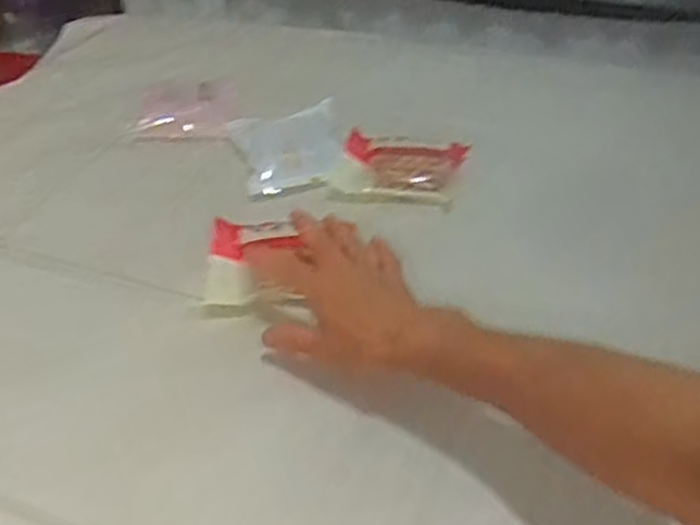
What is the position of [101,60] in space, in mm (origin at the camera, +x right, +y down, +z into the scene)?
(-314, -256, 970)

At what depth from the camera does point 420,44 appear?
145.3 cm

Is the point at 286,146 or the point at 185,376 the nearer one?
the point at 185,376

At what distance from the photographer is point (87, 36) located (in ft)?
3.427

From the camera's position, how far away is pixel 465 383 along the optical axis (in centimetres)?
43.1

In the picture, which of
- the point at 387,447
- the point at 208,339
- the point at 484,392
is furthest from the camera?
the point at 208,339

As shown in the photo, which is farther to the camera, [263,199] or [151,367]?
[263,199]

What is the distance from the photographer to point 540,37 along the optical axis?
4.255ft

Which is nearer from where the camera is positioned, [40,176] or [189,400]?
[189,400]

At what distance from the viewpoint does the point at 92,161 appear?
78.1cm

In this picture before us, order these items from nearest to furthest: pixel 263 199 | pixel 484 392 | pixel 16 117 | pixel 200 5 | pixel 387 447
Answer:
pixel 484 392 → pixel 387 447 → pixel 263 199 → pixel 16 117 → pixel 200 5

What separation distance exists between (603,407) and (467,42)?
1.154 metres

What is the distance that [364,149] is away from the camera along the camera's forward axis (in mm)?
766

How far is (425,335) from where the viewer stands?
0.442 meters

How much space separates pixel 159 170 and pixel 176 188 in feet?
0.120

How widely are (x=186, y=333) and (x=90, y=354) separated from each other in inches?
2.77

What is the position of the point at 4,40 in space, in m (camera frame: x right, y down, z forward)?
(-0.872, -0.560, 1.938)

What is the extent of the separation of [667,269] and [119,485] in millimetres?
1189

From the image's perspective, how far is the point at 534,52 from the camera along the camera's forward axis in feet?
4.326

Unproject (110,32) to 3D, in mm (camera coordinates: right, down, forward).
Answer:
(-328, -315, 1048)

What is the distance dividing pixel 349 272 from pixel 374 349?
76 mm

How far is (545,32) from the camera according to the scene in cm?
128.8

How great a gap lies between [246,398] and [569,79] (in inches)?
38.55
